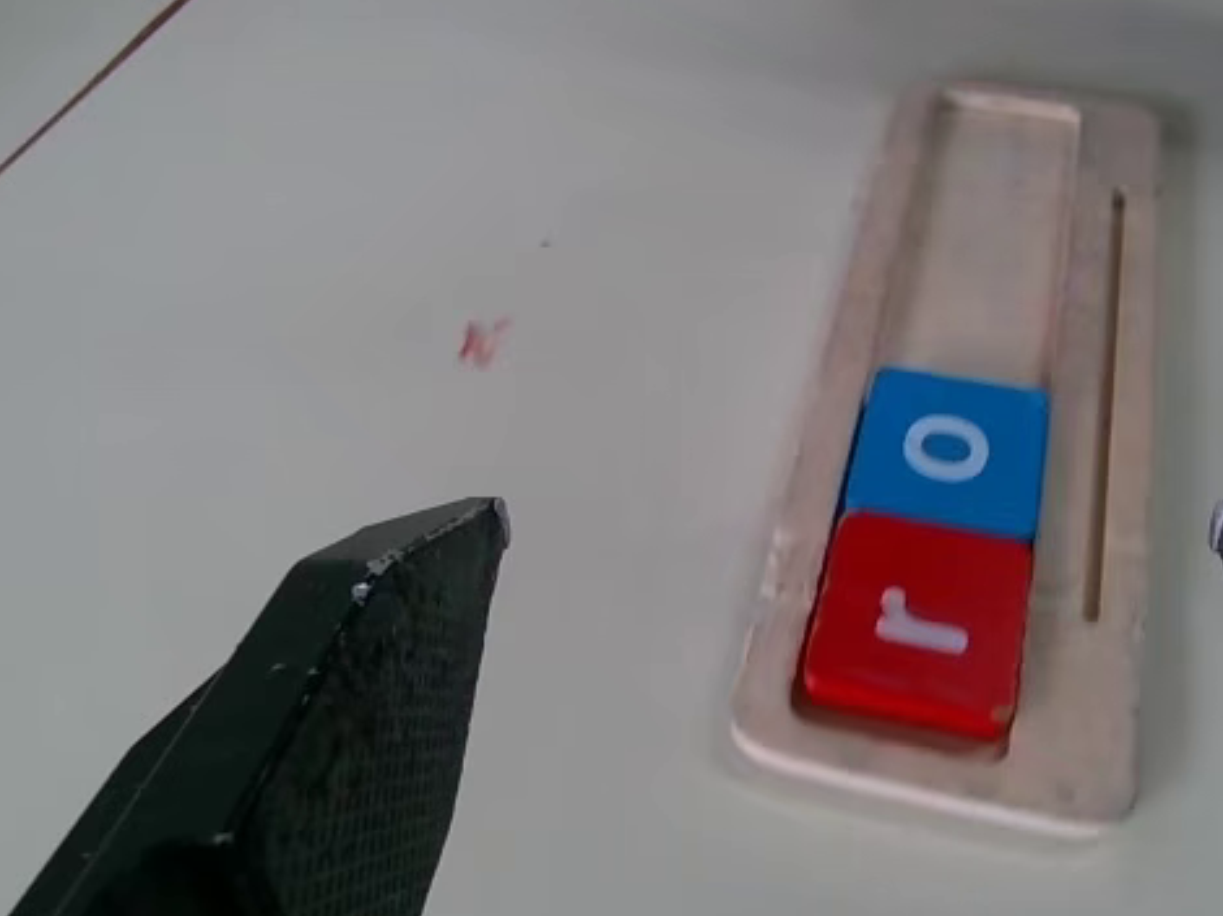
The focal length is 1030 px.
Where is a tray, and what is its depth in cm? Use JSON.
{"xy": [1112, 690], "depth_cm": 15.5}
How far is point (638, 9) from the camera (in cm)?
27.0
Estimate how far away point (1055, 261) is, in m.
0.210
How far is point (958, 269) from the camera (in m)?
0.209
